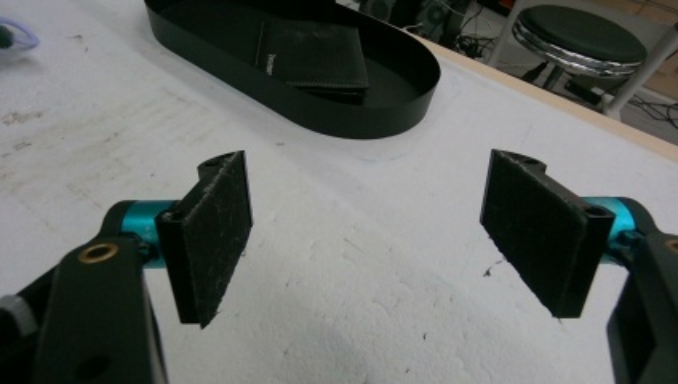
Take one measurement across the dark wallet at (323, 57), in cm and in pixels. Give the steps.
Actual size ≈ 9.1 cm
Endpoints: (260, 52), (364, 61)
Apparent size = √((364 − 260)² + (61 − 52)²) = 104 px
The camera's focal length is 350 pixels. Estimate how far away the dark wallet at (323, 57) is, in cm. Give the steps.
Distance from the camera = focal length × actual size ÷ apparent size = 350 × 9.1 ÷ 104 = 30.6 cm
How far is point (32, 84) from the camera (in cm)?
25.4
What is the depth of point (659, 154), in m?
0.312
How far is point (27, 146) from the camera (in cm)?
21.4
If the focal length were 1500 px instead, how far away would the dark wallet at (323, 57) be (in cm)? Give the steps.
Distance from the camera = focal length × actual size ÷ apparent size = 1500 × 9.1 ÷ 104 = 131.2 cm
